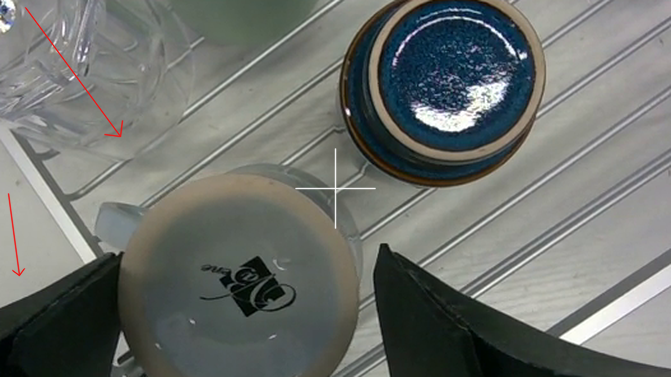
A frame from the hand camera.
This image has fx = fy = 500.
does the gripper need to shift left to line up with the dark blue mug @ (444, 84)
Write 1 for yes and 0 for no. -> 0
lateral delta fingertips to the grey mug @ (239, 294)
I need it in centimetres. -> 0.2 left
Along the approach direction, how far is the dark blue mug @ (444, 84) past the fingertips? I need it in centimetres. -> 4.2
